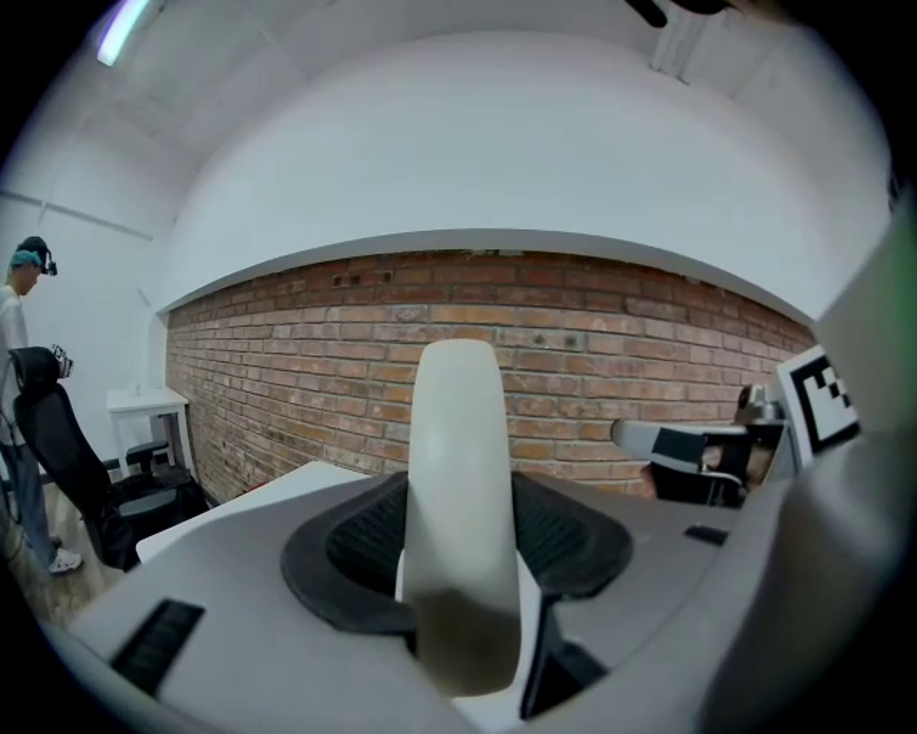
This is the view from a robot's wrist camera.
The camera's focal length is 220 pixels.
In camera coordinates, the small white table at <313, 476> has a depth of 0.567 meters.
